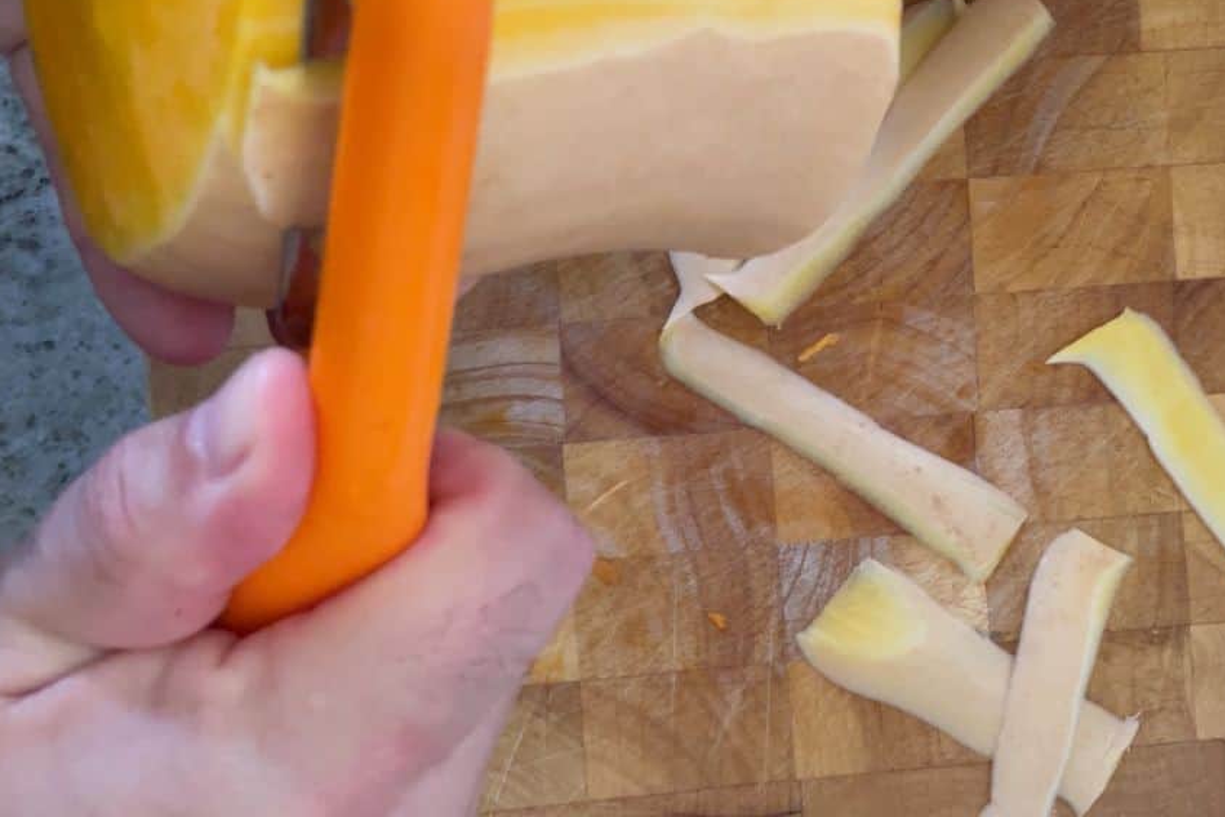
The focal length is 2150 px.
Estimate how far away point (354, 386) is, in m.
0.314
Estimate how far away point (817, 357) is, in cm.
47.0
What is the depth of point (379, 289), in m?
0.310
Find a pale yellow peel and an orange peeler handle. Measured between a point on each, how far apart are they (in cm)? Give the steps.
Pale yellow peel: at (841, 436), depth: about 46.7 cm
Orange peeler handle: at (389, 228), depth: about 30.7 cm
Gap across the image: about 8.8 cm
Depth gap = 46.7 - 30.7 = 16.0 cm
Straight-line distance = sqrt(gap across the image^2 + depth gap^2) = sqrt(8.8^2 + 16.0^2) = 18.3 cm
